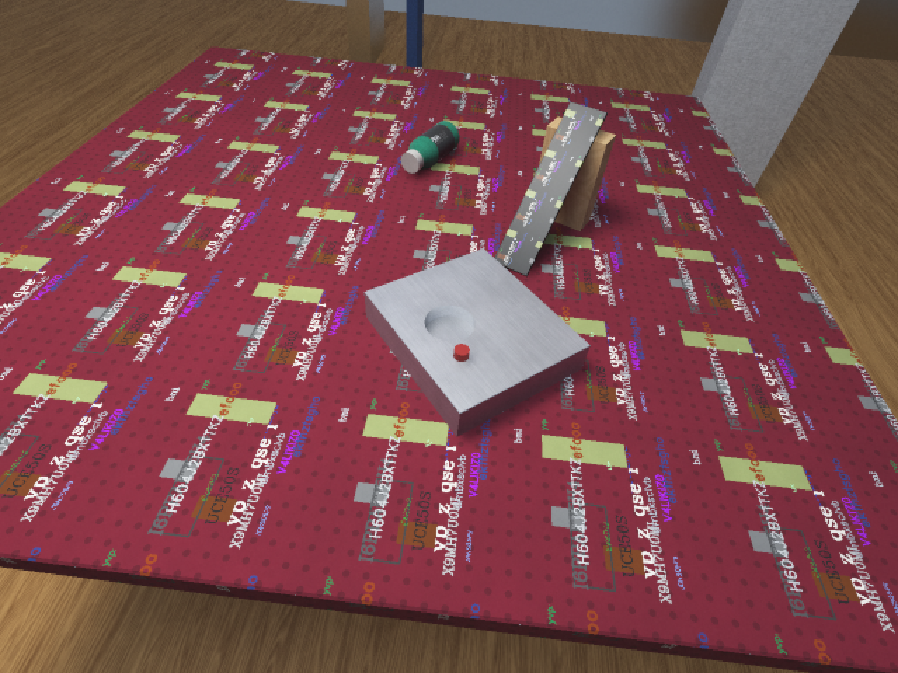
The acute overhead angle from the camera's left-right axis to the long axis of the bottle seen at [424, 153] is 61°.
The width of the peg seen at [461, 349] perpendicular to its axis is 14 millimetres.
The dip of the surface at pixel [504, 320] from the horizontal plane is 0°.
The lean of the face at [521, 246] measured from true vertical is 47°.
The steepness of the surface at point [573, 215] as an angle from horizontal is 90°.
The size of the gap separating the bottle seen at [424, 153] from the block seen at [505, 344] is 216 millimetres.
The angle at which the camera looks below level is 47°.
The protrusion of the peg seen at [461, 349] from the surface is 9 millimetres.
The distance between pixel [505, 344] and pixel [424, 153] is 374 millimetres.
